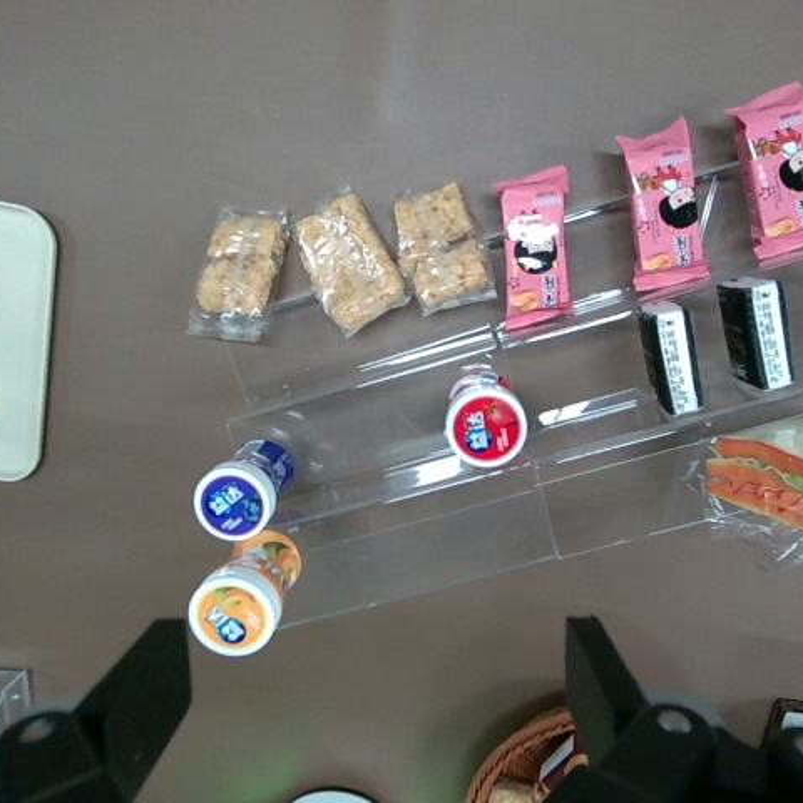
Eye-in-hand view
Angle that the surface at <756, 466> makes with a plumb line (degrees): 23
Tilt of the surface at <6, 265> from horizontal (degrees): 0
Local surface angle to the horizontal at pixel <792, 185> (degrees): 1
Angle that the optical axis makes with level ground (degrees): 78
